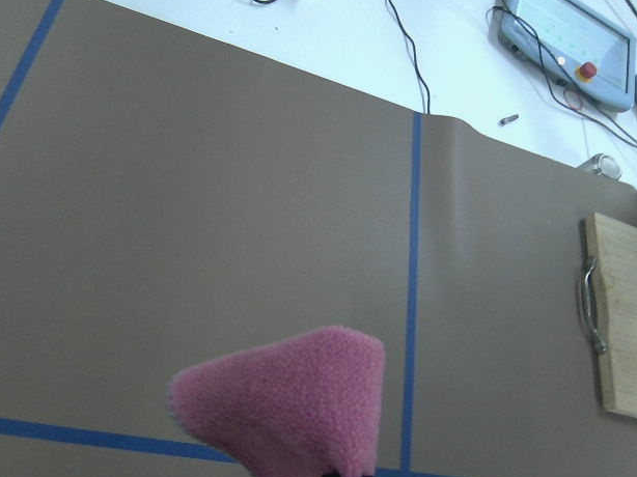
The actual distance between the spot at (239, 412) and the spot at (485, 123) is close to 73 cm.
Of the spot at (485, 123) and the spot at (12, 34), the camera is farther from the spot at (485, 123).
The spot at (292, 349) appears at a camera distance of 16 cm.
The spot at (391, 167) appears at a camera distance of 54 cm.
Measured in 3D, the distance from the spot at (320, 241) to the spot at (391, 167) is 13 cm.
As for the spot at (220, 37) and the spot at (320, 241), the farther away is the spot at (220, 37).
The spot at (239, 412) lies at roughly 16 cm from the camera.
